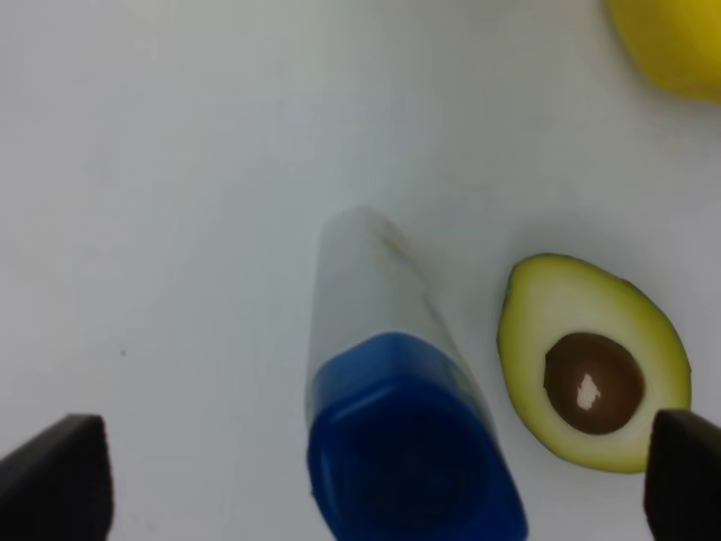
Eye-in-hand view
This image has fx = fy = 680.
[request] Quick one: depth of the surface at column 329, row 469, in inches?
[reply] It's 4.6 inches away.
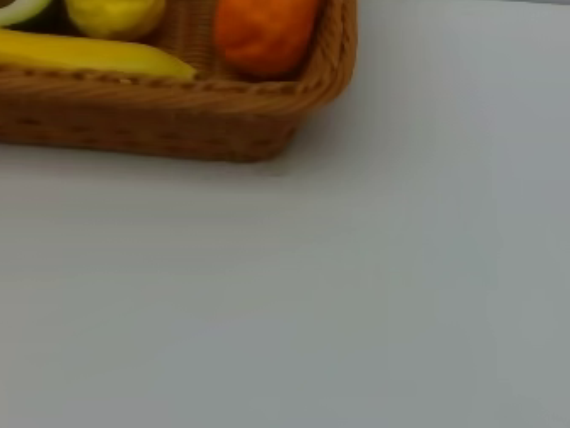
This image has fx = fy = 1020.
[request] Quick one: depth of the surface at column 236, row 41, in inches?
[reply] It's 21.9 inches away.
